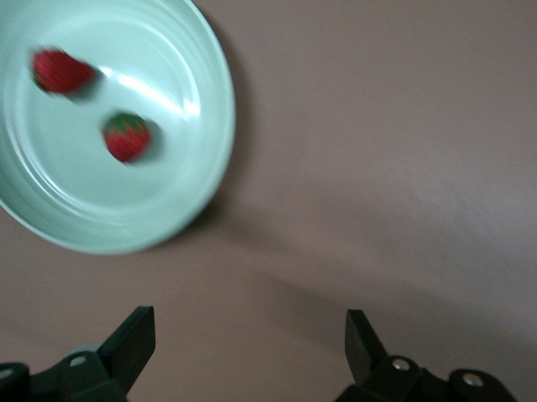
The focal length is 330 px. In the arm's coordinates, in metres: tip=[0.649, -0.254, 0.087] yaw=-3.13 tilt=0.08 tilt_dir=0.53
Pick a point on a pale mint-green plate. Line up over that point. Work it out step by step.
Pale mint-green plate: pixel (155, 50)
Spot straight below the gripper: (266, 269)
Gap right in the image ≈ -0.074 m
Gap up in the image ≈ 0.164 m
Image right, in the arm's axes = (cos(yaw), sin(yaw)) = (cos(-3.13), sin(-3.13)) = (-1.000, -0.012)
Image up, in the arm's axes = (-sin(yaw), cos(yaw)) = (0.012, -1.000)
Move = gap right × image right + gap up × image up = -0.074 × (-1.000, -0.012) + 0.164 × (0.012, -1.000) = (0.076, -0.163) m
New position = tip + move = (0.649, -0.254) + (0.076, -0.163) = (0.725, -0.417) m
Length of the move = √(0.076² + (-0.163)²) = 0.180 m
Already lined up (within 0.02 m)? 0.180 ≥ 0.02, so no
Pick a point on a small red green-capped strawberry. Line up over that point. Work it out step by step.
Small red green-capped strawberry: pixel (126, 133)
Spot straight below the gripper: (266, 269)
Gap right in the image ≈ -0.089 m
Gap up in the image ≈ 0.104 m
Image right, in the arm's axes = (cos(yaw), sin(yaw)) = (cos(-3.13), sin(-3.13)) = (-1.000, -0.012)
Image up, in the arm's axes = (-sin(yaw), cos(yaw)) = (0.012, -1.000)
Move = gap right × image right + gap up × image up = -0.089 × (-1.000, -0.012) + 0.104 × (0.012, -1.000) = (0.090, -0.103) m
New position = tip + move = (0.649, -0.254) + (0.090, -0.103) = (0.739, -0.357) m
Length of the move = √(0.090² + (-0.103)²) = 0.137 m
Already lined up (within 0.02 m)? 0.137 ≥ 0.02, so no
